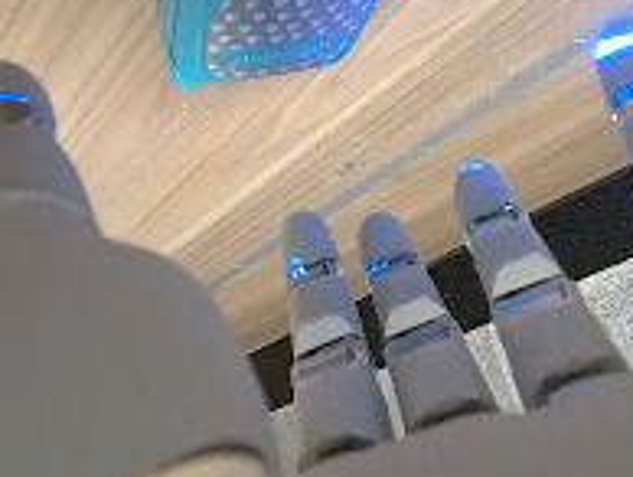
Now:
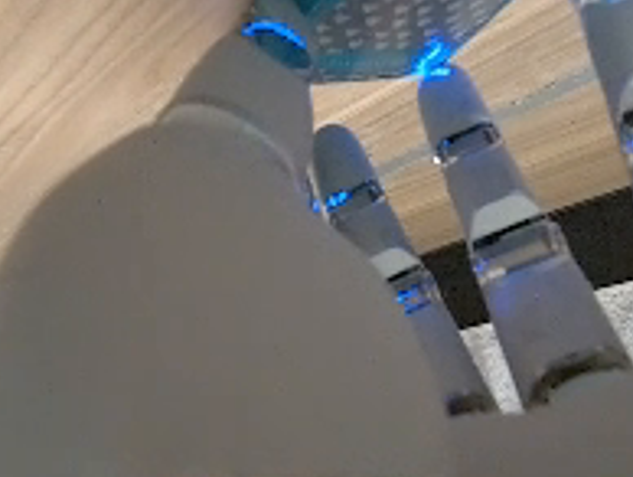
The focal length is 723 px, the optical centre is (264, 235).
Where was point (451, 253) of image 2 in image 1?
[456, 260]
